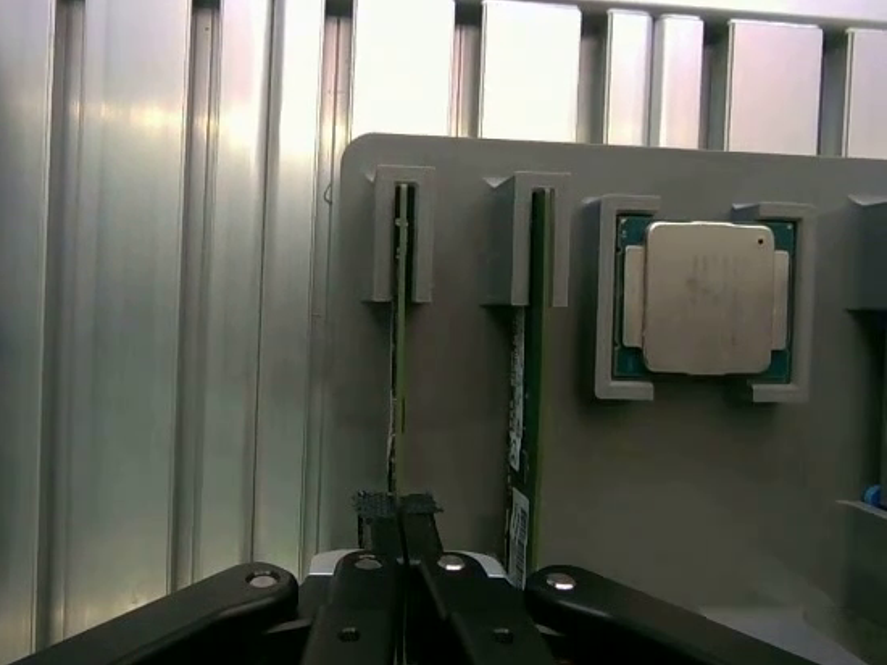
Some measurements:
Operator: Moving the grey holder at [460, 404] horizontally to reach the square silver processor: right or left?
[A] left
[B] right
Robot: B
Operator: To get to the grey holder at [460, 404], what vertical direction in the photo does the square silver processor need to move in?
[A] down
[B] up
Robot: A
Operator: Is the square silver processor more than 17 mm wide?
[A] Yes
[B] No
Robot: A
